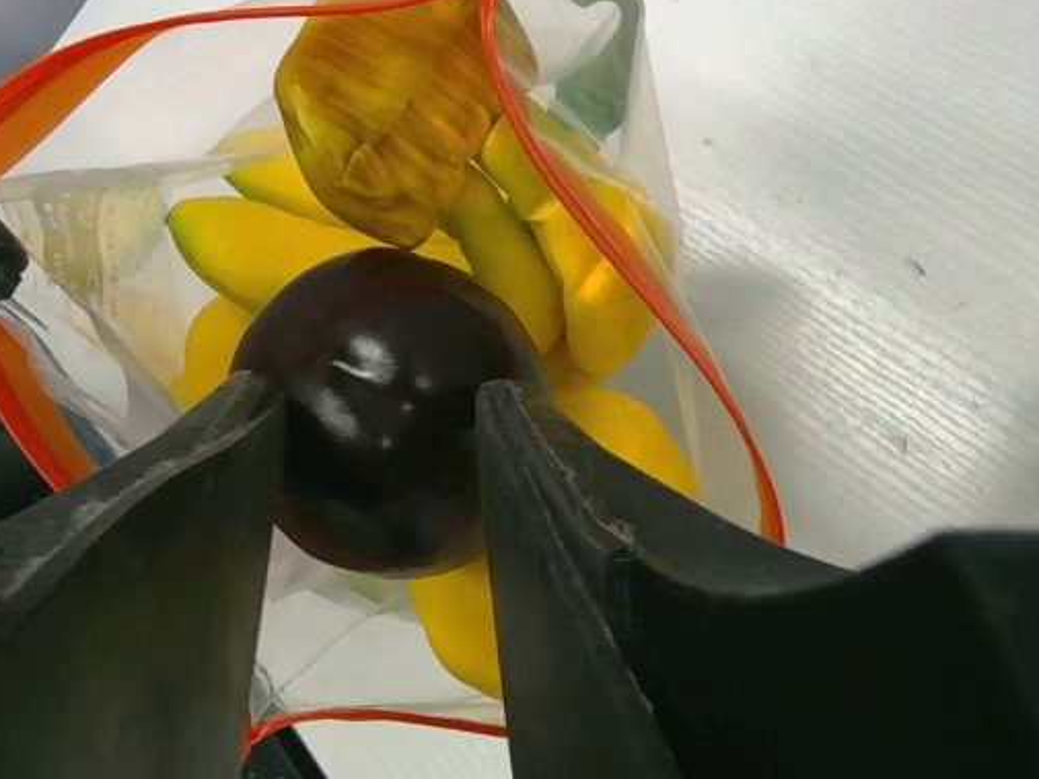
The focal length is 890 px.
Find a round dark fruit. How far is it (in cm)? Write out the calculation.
Pixel: (383, 336)
Opposite edges: (315, 555), (432, 261)
Apparent span = sqrt((432 - 315)^2 + (555 - 261)^2) = 316 px
Physical span: about 5.4 cm
Depth = focal length * physical span / apparent span = 890 * 5.4 / 316 = 15.2 cm
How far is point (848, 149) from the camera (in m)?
0.329
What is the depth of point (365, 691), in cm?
36.7
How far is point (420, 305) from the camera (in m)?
0.146
